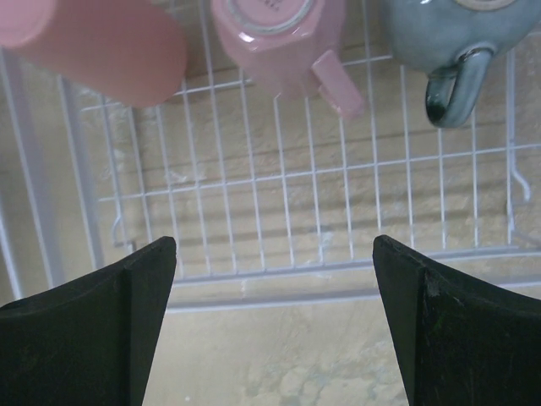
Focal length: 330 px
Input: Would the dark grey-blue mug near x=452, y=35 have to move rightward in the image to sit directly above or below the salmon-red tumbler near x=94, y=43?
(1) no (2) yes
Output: (1) no
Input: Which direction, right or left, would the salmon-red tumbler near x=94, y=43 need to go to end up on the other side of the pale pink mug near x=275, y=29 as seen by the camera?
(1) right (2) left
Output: (1) right
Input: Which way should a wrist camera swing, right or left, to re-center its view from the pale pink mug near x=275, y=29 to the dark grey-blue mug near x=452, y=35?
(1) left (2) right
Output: (2) right
